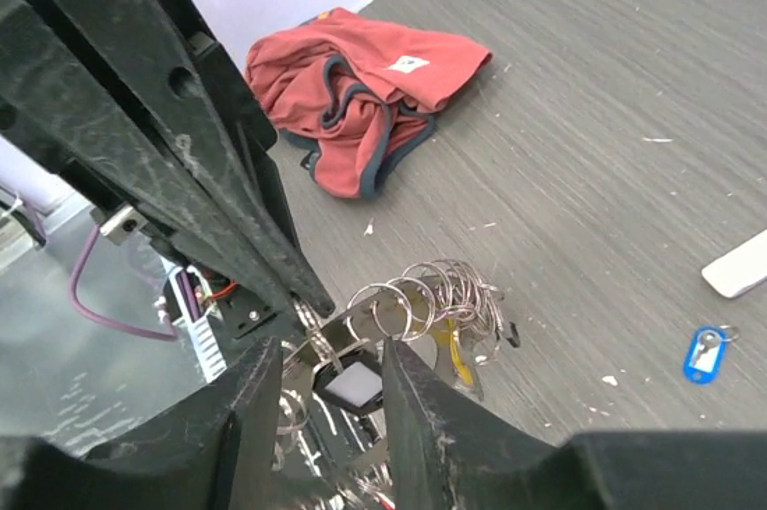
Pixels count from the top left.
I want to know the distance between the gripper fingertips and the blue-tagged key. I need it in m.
0.408 metres, roughly.
